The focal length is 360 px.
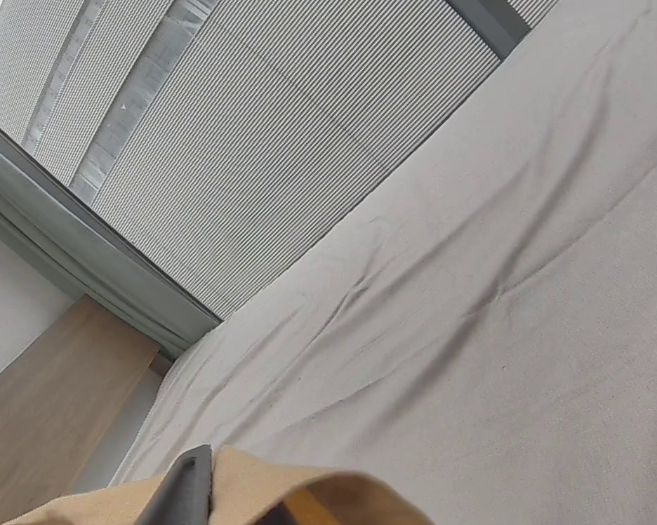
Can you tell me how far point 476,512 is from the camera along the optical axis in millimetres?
245

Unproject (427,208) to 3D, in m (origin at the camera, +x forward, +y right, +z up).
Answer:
(0.686, 0.184, 0.098)

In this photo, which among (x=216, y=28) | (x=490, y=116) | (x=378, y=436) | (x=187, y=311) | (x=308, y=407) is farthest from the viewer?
(x=187, y=311)

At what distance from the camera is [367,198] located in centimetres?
101.2

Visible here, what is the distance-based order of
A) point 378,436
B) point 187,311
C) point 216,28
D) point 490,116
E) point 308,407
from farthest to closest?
point 187,311, point 216,28, point 490,116, point 308,407, point 378,436

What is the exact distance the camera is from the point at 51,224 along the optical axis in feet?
3.467

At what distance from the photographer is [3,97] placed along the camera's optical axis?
3.344ft

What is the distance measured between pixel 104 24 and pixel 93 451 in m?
1.428

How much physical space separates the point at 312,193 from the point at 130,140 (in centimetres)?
67.3

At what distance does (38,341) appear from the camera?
961mm

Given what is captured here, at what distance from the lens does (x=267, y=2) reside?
939 millimetres

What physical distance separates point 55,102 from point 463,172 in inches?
54.47

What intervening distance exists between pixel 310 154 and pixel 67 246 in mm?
937

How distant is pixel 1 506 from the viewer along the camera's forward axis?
57.0 cm

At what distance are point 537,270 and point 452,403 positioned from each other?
162mm

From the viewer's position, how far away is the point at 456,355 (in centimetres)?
38.5

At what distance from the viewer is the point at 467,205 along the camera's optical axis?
1.886ft

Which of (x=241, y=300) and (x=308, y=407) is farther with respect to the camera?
(x=241, y=300)

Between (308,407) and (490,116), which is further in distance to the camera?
(490,116)

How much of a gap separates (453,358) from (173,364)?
1.214 meters

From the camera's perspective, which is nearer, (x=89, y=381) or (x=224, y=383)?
(x=224, y=383)

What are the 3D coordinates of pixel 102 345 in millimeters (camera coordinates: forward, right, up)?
(1151, -824, -320)

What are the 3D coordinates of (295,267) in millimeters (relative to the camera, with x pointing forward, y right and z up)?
(1086, -95, -15)
